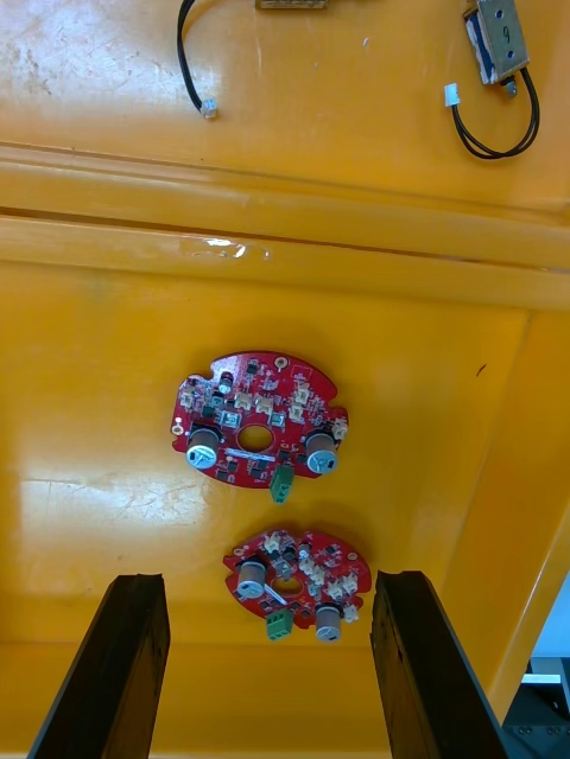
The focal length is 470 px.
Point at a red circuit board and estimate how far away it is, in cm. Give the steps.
Pixel: (273, 391)
Edge pixels: (172, 419), (347, 419)
Apparent span = 347 - 172 = 175 px
True span ≈ 9.3 cm
Distance = focal length × true span / apparent span = 470 × 9.3 / 175 = 25.0 cm
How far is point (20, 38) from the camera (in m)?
0.189
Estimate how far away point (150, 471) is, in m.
0.269
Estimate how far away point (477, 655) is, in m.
0.273
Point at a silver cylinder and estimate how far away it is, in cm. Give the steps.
Pixel: (327, 620)
Edge pixels: (316, 623), (340, 623)
Apparent span = 340 - 316 = 24 px
True span ≈ 1.5 cm
Distance = focal length × true span / apparent span = 470 × 1.5 / 24 = 29.4 cm
